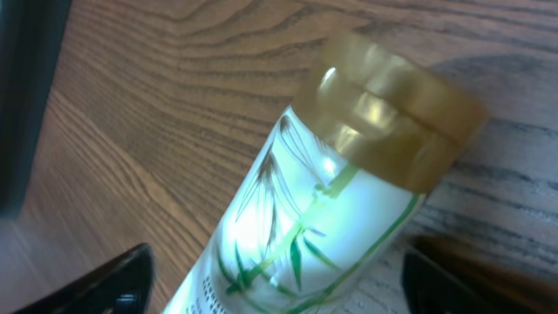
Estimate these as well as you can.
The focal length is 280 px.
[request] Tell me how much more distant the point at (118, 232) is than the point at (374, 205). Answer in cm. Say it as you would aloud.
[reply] thirteen centimetres
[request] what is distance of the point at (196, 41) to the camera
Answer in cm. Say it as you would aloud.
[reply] seventeen centimetres
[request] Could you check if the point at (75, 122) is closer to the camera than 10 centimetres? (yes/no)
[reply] no
